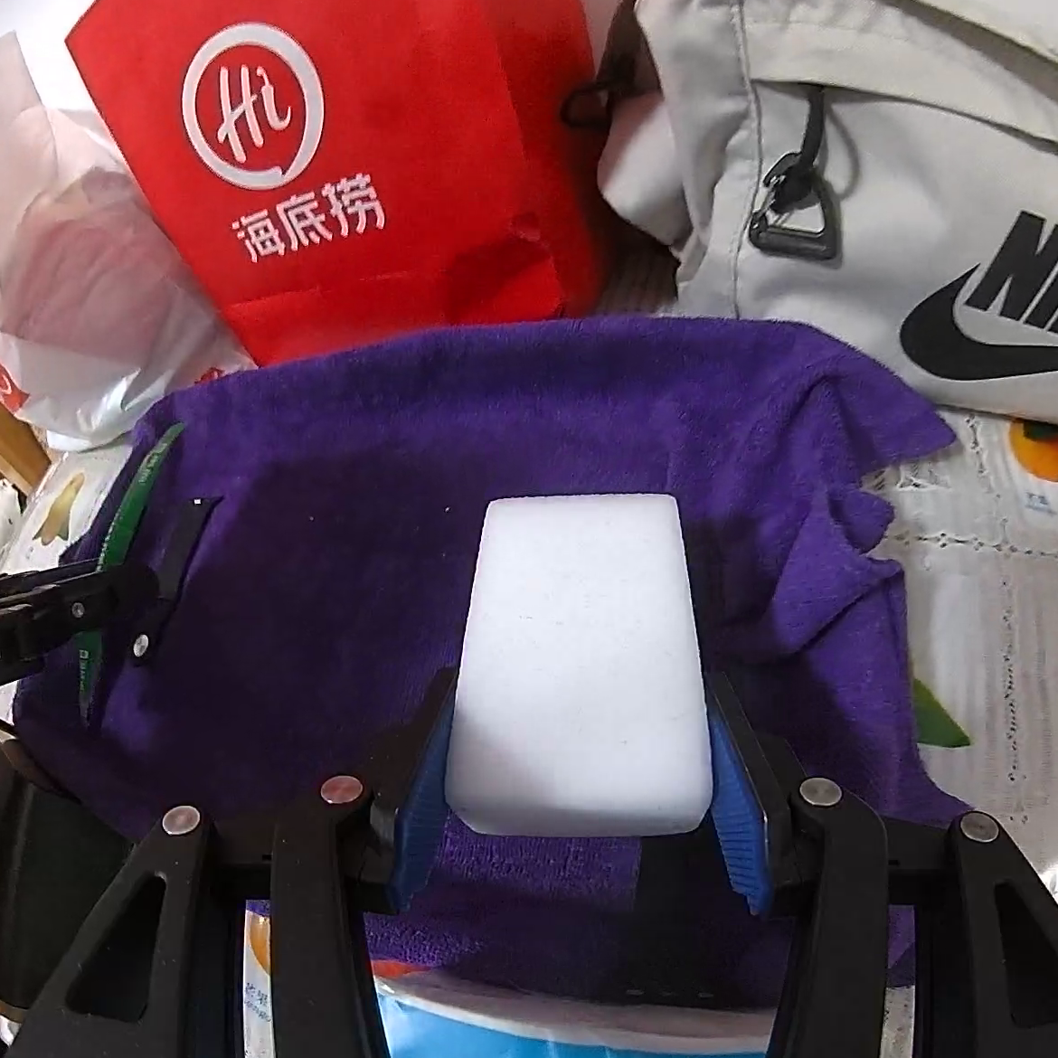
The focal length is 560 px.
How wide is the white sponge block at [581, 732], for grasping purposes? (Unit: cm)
5 cm

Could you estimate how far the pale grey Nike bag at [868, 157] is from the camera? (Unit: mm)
132 mm

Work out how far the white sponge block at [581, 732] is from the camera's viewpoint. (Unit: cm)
10 cm

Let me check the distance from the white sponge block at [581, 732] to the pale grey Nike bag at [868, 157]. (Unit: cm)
19 cm

